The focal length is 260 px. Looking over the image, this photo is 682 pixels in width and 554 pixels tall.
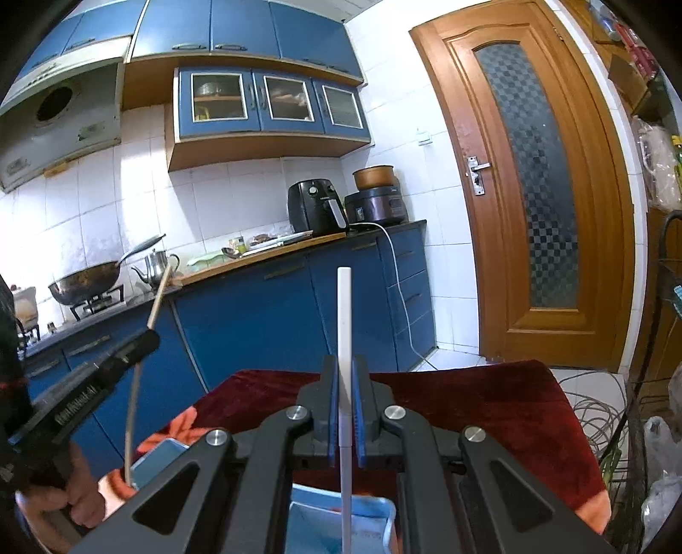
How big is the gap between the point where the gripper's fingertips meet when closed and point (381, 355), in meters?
1.097

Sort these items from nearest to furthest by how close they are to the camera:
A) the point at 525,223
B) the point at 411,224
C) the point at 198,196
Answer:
1. the point at 525,223
2. the point at 198,196
3. the point at 411,224

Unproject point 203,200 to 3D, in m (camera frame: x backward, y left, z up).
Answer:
(-1.064, 0.657, 0.455)

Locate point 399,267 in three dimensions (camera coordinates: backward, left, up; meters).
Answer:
(-1.231, -0.277, 0.137)

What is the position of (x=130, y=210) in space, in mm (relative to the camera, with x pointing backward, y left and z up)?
(-829, 937, 380)

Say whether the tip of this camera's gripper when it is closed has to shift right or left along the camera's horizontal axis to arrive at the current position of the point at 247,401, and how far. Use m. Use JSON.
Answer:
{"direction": "left", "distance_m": 0.154}

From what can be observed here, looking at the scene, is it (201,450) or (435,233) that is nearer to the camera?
(201,450)

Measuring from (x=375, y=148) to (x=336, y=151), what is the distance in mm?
242

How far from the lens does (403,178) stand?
1338 millimetres

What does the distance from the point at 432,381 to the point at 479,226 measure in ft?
3.170

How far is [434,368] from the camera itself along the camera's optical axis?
135.6cm

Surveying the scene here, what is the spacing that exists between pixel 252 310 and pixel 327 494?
2.300 feet

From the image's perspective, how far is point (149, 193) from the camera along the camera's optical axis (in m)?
0.881

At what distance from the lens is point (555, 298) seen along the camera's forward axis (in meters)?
0.898

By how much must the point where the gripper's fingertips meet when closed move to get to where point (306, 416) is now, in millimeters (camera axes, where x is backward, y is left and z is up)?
(54, 12, -1)

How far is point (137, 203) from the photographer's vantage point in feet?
2.779

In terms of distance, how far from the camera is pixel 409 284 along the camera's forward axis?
50.88 inches

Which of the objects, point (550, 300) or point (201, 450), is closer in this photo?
point (201, 450)

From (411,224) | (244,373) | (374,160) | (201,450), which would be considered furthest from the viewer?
(374,160)

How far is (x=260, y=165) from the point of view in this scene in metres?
1.236

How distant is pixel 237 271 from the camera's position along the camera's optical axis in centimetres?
71.8

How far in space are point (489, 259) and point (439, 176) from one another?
494 mm

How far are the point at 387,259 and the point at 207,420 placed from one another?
992 mm

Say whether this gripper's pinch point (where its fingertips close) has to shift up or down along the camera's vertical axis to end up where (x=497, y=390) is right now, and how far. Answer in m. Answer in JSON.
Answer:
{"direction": "down", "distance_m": 0.086}

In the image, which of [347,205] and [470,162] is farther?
[347,205]

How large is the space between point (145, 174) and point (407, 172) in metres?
1.348

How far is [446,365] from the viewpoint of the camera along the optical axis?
135.6 cm
